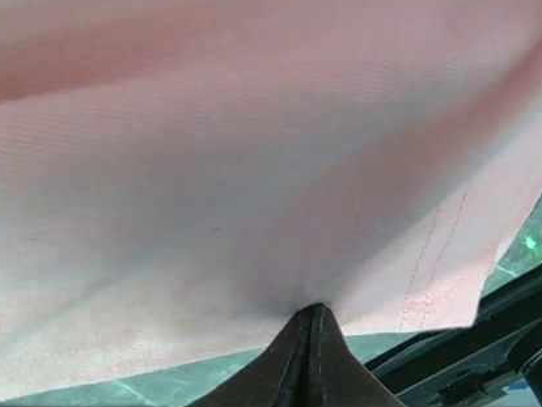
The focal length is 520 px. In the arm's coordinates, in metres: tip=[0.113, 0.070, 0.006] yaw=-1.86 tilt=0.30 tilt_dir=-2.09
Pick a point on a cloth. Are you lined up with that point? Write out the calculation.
Cloth: pixel (170, 147)
Spot straight below the gripper: (310, 313)
Offset right in the image ~ -0.022 m
Offset up in the image ~ 0.073 m
Image right, in the arm's axes = (cos(yaw), sin(yaw)) = (cos(-1.86), sin(-1.86)) = (-0.285, -0.958)
Image up, in the arm's axes = (-sin(yaw), cos(yaw)) = (0.958, -0.285)
Move = offset right * image right + offset up * image up = -0.022 * (-0.285, -0.958) + 0.073 * (0.958, -0.285) = (0.076, 0.000) m
Target = tip + move = (0.113, 0.070) + (0.076, 0.000) = (0.189, 0.070) m
Length of the move = sqrt(0.076**2 + 0.000**2) = 0.076 m
Lined up (within 0.02 m)? 0.076 >= 0.02, so no
